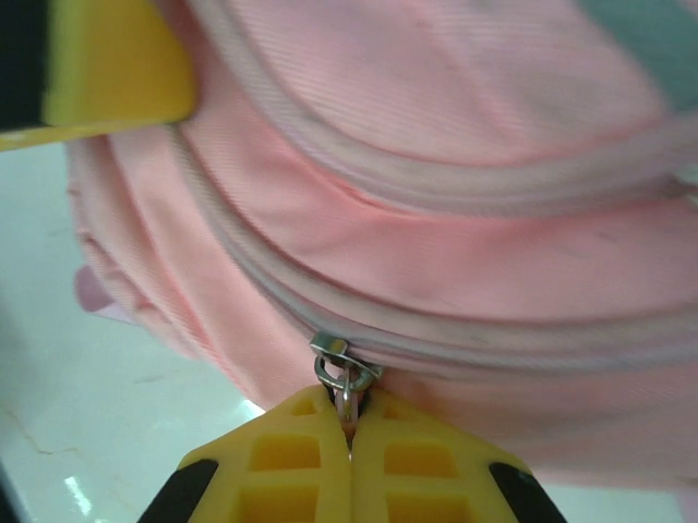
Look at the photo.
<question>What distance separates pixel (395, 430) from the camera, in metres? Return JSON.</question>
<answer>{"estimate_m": 0.073}</answer>
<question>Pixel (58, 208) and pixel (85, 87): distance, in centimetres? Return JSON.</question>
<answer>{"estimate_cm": 21.4}</answer>
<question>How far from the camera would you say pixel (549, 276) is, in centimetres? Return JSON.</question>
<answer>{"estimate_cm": 7.0}</answer>
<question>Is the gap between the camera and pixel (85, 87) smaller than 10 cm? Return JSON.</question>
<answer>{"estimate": true}</answer>
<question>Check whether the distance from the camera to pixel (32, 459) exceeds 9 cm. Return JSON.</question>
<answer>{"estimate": true}</answer>
